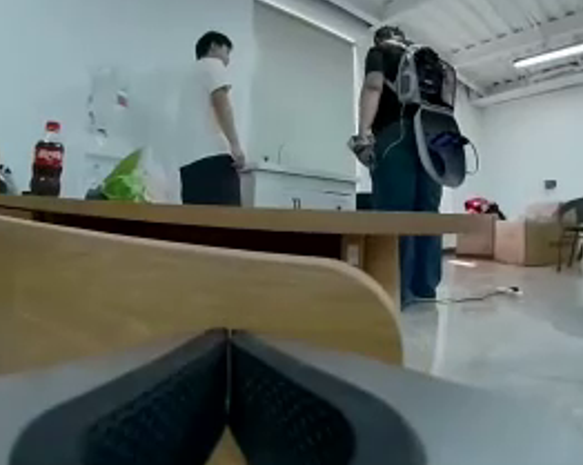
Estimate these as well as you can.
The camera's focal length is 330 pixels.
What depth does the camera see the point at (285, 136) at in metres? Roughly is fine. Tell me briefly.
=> I'd estimate 3.0 m.
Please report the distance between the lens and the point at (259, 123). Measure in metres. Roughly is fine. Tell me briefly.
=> The camera is 2.8 m from the point at (259, 123).
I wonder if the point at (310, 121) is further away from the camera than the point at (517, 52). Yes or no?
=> no
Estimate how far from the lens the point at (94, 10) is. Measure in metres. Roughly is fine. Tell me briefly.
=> Somewhere near 1.7 m.
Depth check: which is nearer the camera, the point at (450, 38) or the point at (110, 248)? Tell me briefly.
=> Closer: the point at (110, 248)
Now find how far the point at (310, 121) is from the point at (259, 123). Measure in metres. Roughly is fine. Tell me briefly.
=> Roughly 0.7 m.
